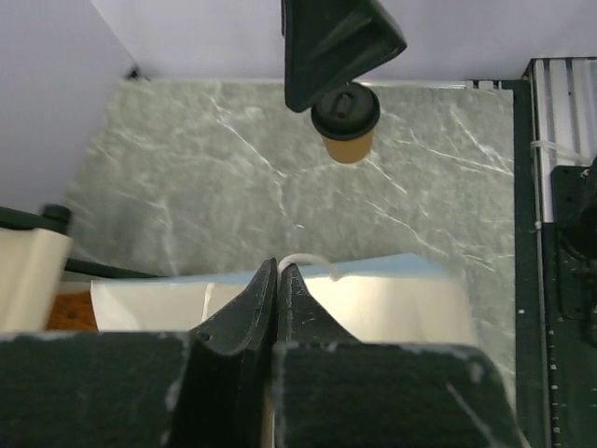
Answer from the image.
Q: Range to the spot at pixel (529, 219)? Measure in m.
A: approx. 0.471 meters
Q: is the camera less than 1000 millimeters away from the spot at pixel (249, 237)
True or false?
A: true
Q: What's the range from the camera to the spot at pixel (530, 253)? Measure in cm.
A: approx. 45.5 centimeters
